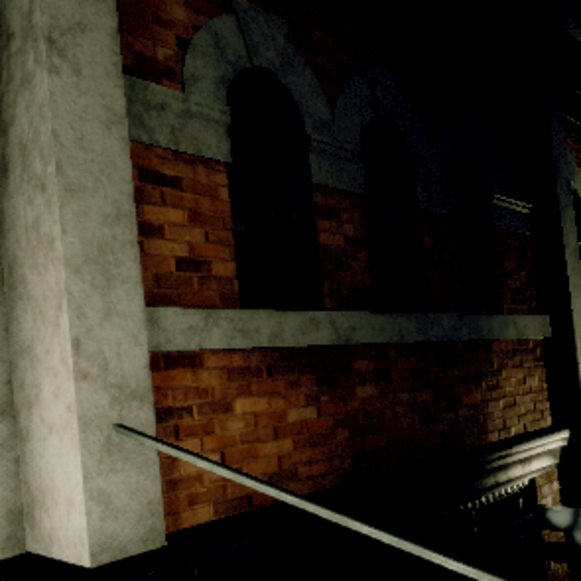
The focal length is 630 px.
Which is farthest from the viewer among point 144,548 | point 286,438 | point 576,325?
point 576,325

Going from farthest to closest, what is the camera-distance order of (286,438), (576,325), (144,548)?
(576,325) > (286,438) > (144,548)

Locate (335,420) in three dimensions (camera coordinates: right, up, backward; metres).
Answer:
(0.22, -0.66, -3.07)

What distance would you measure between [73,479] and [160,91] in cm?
154

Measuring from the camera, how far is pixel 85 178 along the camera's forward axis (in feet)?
7.04

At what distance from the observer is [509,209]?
4.86 meters

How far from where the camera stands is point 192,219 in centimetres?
265

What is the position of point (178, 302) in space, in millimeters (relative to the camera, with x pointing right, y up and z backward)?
(-451, -59, -2517)

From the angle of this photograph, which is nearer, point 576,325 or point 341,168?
point 341,168

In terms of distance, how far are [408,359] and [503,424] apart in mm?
1175

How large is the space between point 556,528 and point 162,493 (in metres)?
2.97

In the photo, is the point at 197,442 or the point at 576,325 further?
the point at 576,325

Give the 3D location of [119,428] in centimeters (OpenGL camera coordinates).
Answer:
(-57, -46, -202)

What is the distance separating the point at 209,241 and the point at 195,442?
0.84 metres

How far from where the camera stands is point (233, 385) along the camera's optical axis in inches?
104

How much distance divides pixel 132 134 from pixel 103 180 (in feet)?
1.23

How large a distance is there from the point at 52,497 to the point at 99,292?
2.35 feet

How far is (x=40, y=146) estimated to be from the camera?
215cm

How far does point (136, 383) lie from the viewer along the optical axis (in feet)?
6.98

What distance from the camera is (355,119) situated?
3.60m

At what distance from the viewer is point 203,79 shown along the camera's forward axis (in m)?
2.82

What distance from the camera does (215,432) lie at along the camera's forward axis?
8.28 feet

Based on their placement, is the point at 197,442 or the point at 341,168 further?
the point at 341,168
